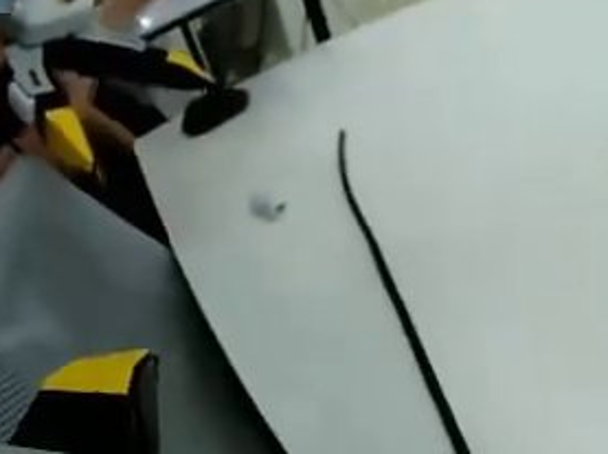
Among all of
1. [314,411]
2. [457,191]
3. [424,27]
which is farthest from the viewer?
[424,27]

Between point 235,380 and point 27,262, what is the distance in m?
0.167

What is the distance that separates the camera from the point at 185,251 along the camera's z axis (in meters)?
0.422

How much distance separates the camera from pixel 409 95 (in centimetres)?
51.0

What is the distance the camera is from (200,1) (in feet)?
2.051

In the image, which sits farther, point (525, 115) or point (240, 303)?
point (525, 115)

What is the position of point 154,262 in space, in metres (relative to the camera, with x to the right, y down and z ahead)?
(-0.137, 0.036, 0.413)

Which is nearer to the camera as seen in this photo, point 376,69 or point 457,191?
point 457,191

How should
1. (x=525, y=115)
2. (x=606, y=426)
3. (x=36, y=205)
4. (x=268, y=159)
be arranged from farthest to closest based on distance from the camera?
(x=268, y=159)
(x=525, y=115)
(x=36, y=205)
(x=606, y=426)

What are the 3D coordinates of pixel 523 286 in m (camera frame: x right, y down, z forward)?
(0.140, 0.043, 0.279)

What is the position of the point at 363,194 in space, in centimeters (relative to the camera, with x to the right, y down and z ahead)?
(5.2, -2.9, 40.4)

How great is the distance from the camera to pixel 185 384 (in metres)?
0.311

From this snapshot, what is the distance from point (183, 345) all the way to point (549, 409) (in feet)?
0.839

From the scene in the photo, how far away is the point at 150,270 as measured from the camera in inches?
15.68

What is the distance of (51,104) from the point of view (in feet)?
0.926

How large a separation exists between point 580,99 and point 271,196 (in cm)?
32.9

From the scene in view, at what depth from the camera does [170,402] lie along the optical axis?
11.63 inches

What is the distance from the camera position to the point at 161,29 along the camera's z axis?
1.940 ft

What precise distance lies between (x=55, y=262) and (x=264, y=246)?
0.173m

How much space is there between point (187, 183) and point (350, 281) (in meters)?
0.257

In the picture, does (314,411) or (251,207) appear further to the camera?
(251,207)

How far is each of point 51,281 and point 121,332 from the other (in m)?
0.061

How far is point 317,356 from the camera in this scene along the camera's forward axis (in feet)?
0.974
